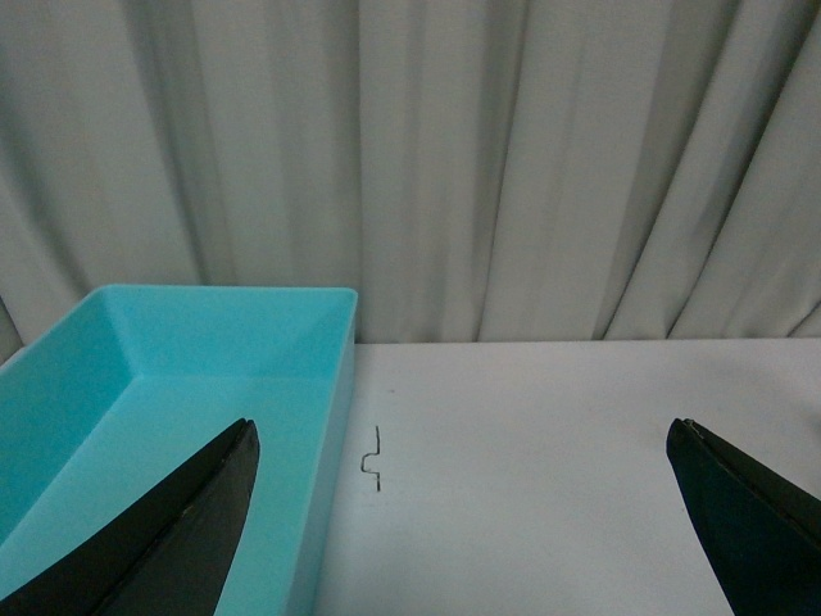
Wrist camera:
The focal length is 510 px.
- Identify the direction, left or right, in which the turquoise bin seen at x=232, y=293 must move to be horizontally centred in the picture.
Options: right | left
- right
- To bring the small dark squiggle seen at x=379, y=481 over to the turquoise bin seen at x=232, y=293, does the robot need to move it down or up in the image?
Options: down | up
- up
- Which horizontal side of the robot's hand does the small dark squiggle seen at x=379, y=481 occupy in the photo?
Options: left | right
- left
